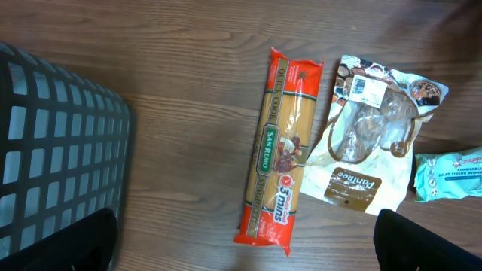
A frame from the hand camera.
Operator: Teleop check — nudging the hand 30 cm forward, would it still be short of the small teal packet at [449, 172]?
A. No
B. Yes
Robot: A
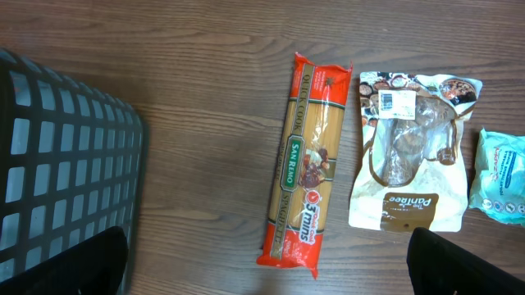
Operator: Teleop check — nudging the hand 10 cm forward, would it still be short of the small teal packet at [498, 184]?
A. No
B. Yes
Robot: B
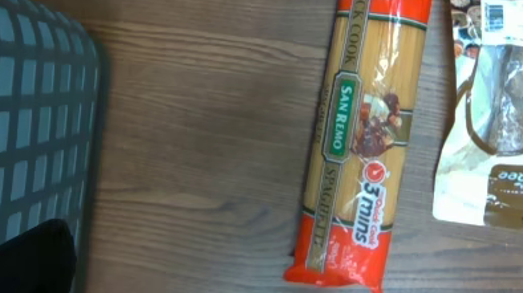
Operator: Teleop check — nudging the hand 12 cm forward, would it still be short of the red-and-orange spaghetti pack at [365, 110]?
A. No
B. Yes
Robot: B
